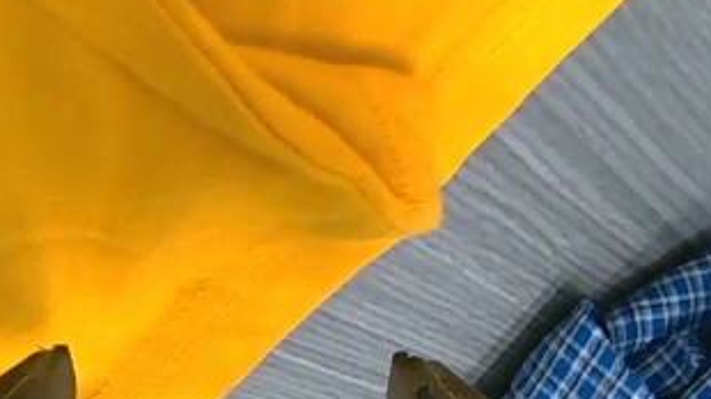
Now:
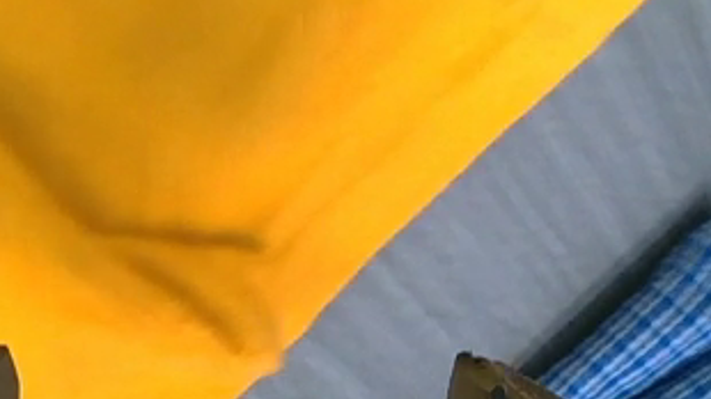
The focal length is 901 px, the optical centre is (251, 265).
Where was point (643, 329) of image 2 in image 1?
out of view
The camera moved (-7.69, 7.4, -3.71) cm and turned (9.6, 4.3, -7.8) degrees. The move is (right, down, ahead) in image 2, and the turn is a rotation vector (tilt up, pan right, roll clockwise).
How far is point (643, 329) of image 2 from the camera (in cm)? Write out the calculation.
In image 1: out of view, so can't triangulate
Estimated depth ≈ 25.4 cm
